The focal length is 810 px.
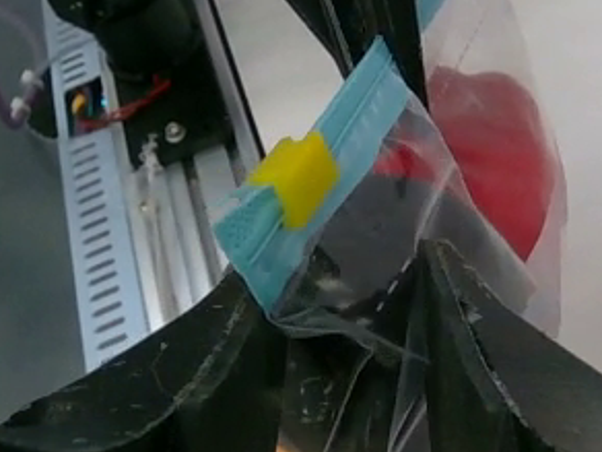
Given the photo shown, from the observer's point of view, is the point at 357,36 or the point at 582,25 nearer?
the point at 357,36

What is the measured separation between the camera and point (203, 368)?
91 millimetres

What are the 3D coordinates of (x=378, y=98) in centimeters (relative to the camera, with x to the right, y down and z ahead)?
(1.6, -2.6, 16.4)

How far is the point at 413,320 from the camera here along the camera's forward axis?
6.06 inches

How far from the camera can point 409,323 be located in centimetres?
15.4

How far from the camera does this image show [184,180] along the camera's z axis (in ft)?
1.71

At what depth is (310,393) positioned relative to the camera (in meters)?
0.15

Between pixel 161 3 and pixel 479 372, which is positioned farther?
pixel 161 3

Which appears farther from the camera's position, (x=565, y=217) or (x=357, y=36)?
(x=565, y=217)

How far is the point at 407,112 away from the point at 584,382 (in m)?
0.10

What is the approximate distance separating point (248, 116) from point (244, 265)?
43.0 cm

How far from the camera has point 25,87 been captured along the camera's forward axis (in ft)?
1.97

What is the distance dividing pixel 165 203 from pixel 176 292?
0.06m

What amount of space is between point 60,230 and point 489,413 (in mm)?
484

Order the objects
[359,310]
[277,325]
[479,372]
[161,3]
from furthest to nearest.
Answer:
1. [161,3]
2. [359,310]
3. [277,325]
4. [479,372]

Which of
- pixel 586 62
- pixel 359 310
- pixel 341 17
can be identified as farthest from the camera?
pixel 586 62

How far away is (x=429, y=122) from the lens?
0.17 metres

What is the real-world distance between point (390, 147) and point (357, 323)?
0.120 ft

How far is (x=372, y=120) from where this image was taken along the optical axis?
0.16m

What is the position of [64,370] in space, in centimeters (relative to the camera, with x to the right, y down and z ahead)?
(-13.1, 7.9, 47.3)

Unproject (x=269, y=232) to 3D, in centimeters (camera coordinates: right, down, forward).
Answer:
(-0.4, 0.1, 12.2)

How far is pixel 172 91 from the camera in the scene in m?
0.55
